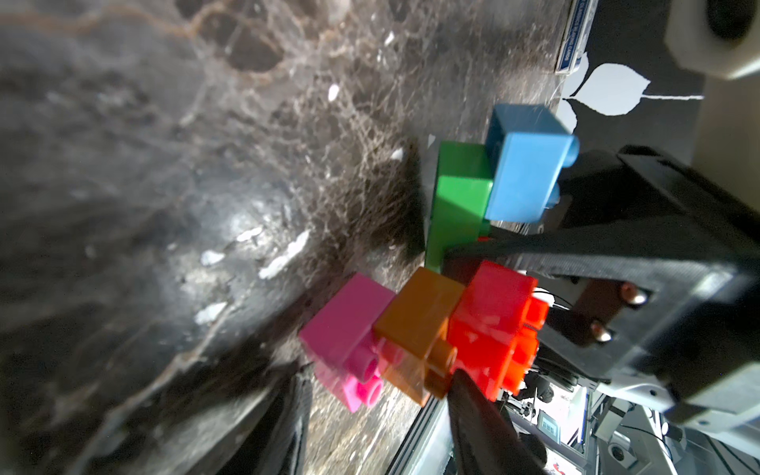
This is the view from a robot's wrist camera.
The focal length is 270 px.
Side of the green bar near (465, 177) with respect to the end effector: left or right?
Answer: right
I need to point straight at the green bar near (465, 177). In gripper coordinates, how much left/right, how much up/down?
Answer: right: 3.4 centimeters / up: 6.0 centimeters
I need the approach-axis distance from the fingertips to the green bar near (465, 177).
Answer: 3.3 centimeters
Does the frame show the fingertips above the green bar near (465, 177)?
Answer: no
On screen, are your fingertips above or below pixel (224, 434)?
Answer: above
